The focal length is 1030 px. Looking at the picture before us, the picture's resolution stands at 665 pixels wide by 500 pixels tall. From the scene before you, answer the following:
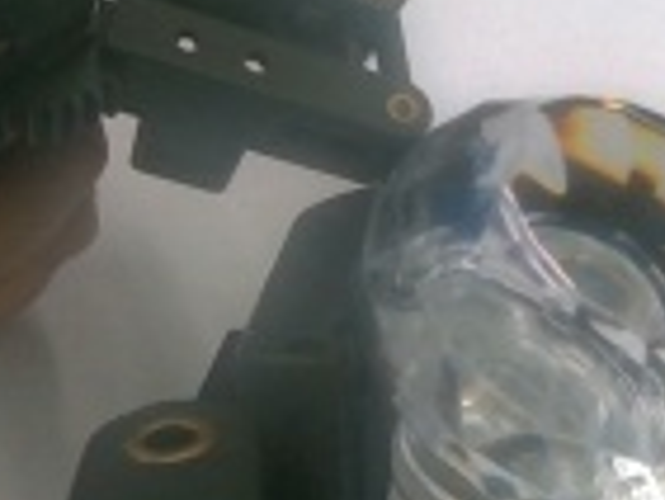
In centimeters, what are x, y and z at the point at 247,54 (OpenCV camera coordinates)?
(-1.2, -2.9, 15.5)

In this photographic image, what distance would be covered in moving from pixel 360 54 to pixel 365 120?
0.022 m

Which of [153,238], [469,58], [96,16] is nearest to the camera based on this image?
[96,16]

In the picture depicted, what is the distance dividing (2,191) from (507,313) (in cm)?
12.4

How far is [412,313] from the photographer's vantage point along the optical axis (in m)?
0.075

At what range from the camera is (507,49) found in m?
0.312

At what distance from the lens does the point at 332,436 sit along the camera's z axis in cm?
7.3

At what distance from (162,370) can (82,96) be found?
0.330 feet

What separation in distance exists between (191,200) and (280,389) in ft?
0.695

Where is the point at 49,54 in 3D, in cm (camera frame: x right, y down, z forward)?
(-3.8, -2.7, 14.9)

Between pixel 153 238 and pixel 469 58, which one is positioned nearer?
pixel 153 238

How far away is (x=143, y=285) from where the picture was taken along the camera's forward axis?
0.261m

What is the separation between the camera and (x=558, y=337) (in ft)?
0.230

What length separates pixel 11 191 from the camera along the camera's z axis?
17.6 centimetres

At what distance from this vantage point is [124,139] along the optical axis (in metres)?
0.300

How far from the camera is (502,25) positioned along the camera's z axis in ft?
1.049

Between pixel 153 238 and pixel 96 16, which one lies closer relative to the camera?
pixel 96 16
